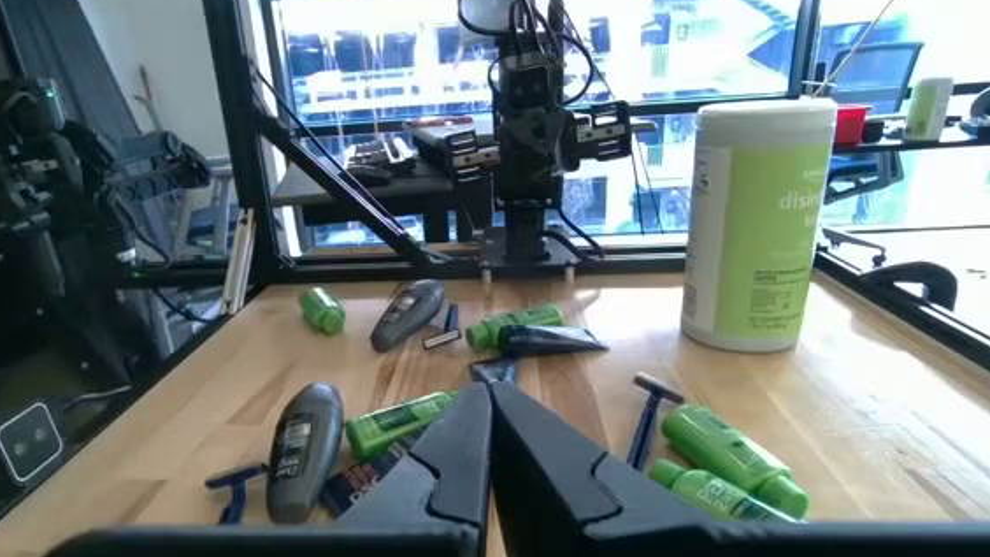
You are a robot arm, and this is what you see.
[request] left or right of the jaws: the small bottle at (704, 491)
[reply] Right
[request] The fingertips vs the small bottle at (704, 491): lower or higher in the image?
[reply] Higher
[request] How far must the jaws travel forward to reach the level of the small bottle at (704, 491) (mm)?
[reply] 160 millimetres
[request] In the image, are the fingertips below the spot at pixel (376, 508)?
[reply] No
